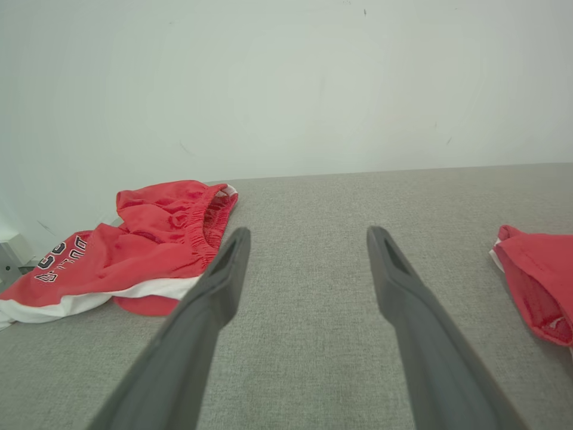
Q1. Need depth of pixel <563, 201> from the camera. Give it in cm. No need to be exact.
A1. Pixel <563, 201> sits about 32 centimetres away.

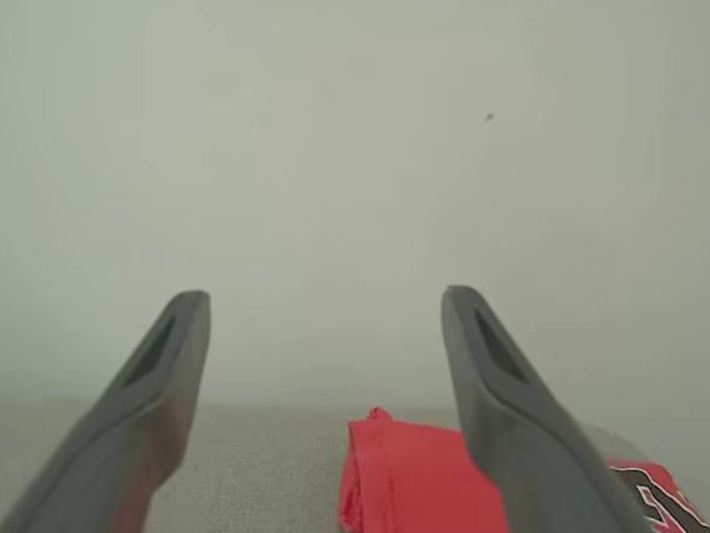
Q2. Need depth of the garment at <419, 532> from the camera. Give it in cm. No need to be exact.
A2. The garment at <419, 532> sits about 28 centimetres away.

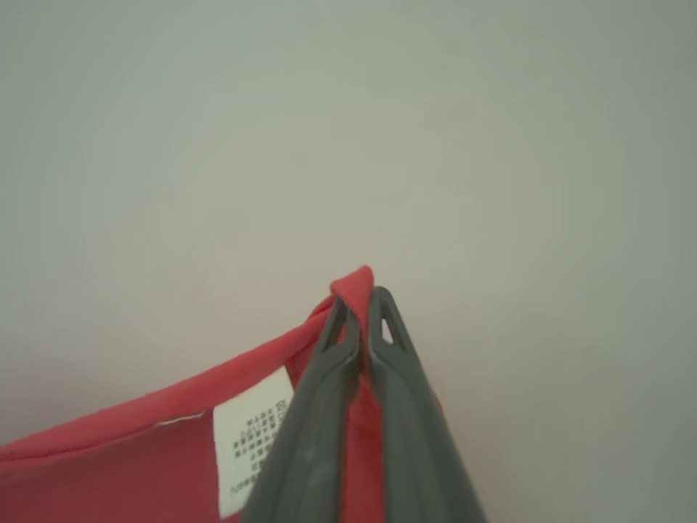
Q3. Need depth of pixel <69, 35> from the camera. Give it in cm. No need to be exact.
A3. Pixel <69, 35> sits about 30 centimetres away.

